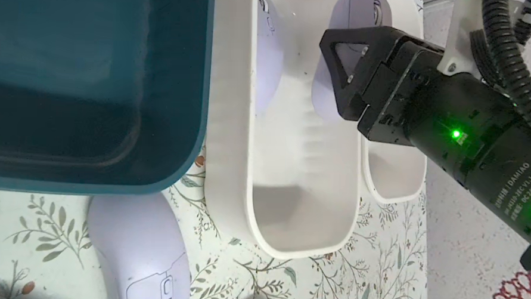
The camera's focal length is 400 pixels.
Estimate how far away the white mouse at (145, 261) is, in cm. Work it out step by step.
Real span ~ 5.5 cm
Edges: (103, 275), (184, 250)
Apparent span = sqrt((184 - 103)**2 + (275 - 250)**2) = 85 px
Distance from the camera = focal length * real span / apparent span = 400 * 5.5 / 85 = 25.9 cm
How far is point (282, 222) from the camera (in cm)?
38.6
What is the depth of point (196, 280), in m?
0.33
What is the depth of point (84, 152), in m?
0.27
